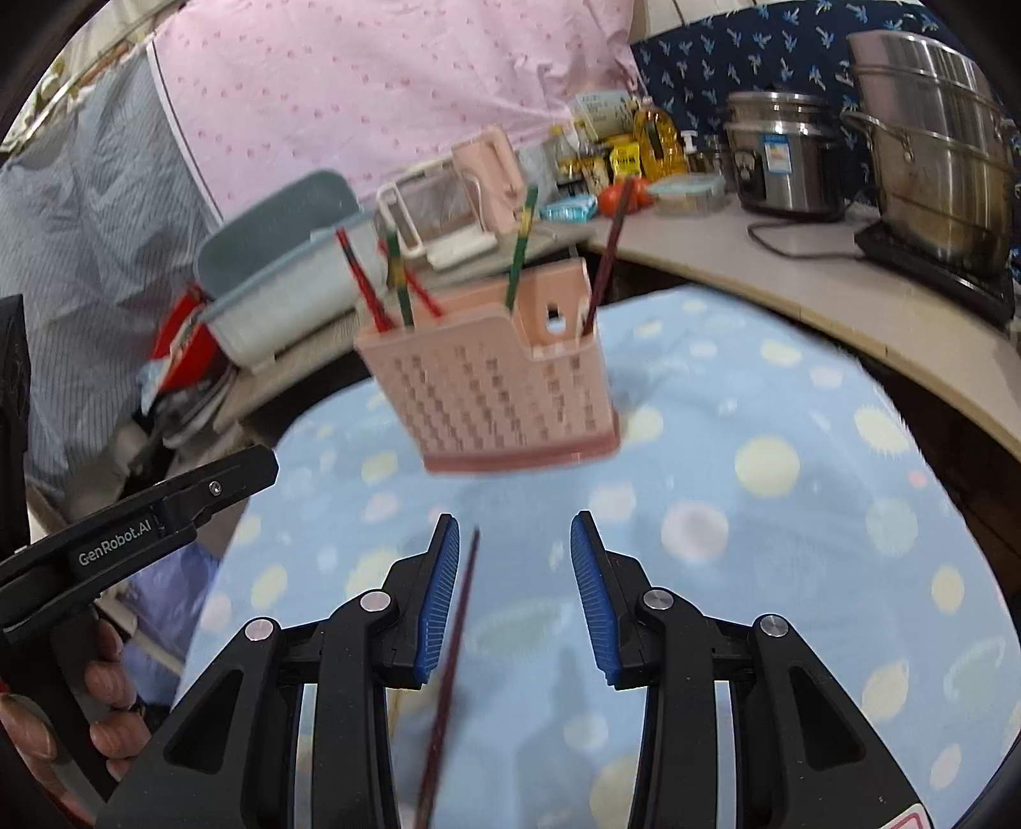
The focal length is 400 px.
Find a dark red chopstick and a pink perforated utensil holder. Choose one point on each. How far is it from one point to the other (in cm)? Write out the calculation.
Dark red chopstick: pixel (459, 625), depth ~ 24.2 cm
Pink perforated utensil holder: pixel (491, 389), depth ~ 29.3 cm
Offset across the image ~ 16.3 cm
Depth offset = 29.3 - 24.2 = 5.1 cm
Straight-line distance = sqrt(offset across the image**2 + depth offset**2) = sqrt(16.3**2 + 5.1**2) = 17.1 cm
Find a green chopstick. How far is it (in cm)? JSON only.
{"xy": [533, 191], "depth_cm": 25.4}
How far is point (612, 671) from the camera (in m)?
0.065
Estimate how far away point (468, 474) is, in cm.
35.7
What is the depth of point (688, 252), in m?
0.528
